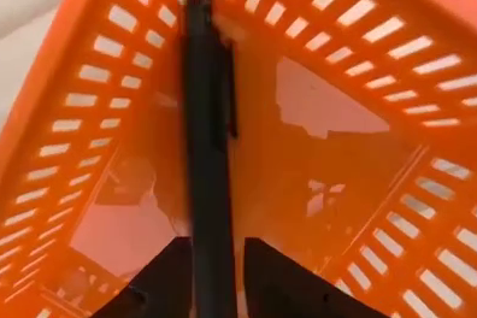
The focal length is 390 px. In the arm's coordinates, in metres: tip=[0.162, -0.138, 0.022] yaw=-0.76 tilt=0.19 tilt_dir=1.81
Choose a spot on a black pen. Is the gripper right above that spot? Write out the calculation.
Black pen: at (206, 172)
Spot straight below the gripper: (224, 234)
Offset right in the picture ≈ -0.007 m
Offset up in the picture ≈ 0.019 m
Picture right, in the arm's axes = (cos(yaw), sin(yaw)) = (cos(-0.76), sin(-0.76)) = (0.725, -0.689)
Picture up, in the arm's axes = (-sin(yaw), cos(yaw)) = (0.689, 0.725)
Move = offset right × picture right + offset up × picture up = -0.007 × (0.725, -0.689) + 0.019 × (0.689, 0.725) = (0.008, 0.019) m
Goal = tip + move = (0.162, -0.138) + (0.008, 0.019) = (0.170, -0.119) m
Length of the move = √(0.008² + 0.019²) = 0.021 m
Lined up (within 0.02 m)? 0.021 ≥ 0.02, so no
